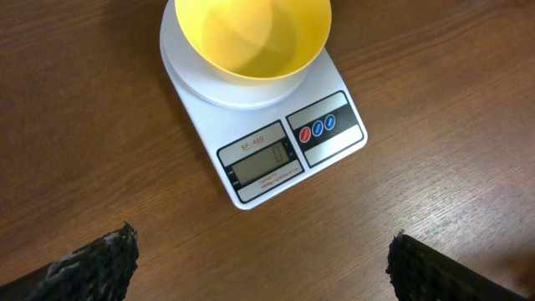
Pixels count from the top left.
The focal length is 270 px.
[INFO] the display at pixel column 270, row 158 camera depth: 25.6 cm
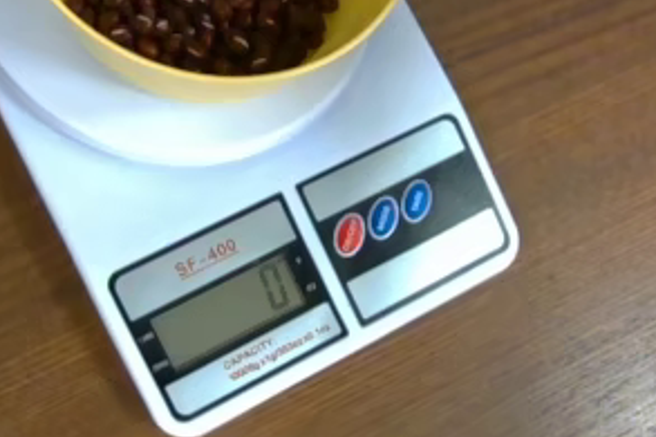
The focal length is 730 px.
[INFO] the grey display at pixel column 254, row 299 camera depth: 25.3 cm
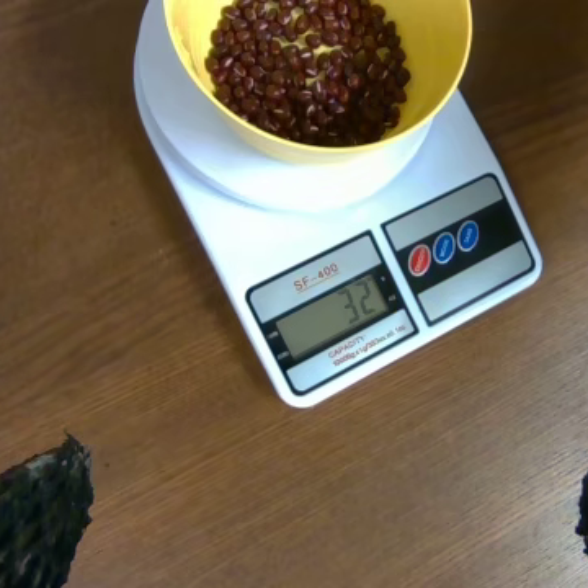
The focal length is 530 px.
[INFO] the display at pixel column 353, row 304 camera depth: 25.6 cm
